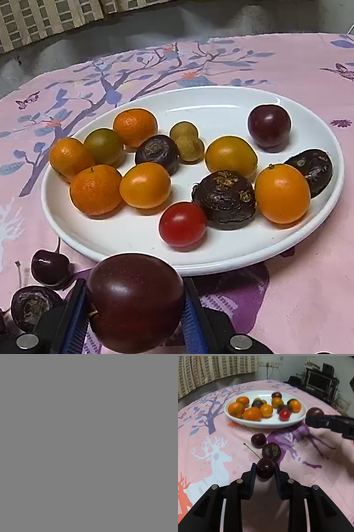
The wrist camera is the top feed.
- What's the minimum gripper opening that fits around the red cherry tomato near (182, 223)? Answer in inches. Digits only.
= 1.2
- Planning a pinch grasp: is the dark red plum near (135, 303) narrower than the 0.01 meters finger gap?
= no
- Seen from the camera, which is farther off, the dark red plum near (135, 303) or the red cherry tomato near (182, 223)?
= red cherry tomato
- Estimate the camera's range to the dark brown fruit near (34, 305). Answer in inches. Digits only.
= 6.9
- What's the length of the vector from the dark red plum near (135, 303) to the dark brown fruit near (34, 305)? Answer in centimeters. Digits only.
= 10.8
